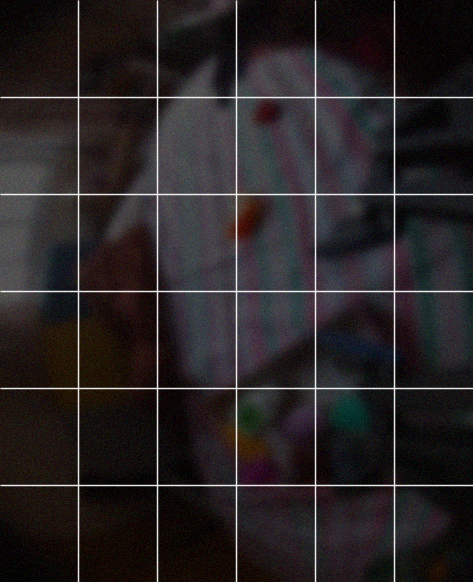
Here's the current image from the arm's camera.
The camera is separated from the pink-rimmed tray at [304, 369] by 0.235 m.
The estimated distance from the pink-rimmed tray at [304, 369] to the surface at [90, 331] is 0.895 m.
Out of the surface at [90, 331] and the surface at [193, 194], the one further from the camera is the surface at [90, 331].
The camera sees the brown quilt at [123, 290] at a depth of 0.458 m.
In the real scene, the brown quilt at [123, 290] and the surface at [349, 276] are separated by 0.470 m, point to point.
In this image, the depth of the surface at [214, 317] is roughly 0.344 m.
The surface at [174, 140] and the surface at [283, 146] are 0.379 m apart.
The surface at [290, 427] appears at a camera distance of 0.217 m.
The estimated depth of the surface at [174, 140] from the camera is 0.452 m.
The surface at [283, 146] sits 0.249 m from the camera.
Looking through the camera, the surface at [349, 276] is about 0.201 m away.
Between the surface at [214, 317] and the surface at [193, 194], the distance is 0.240 m.
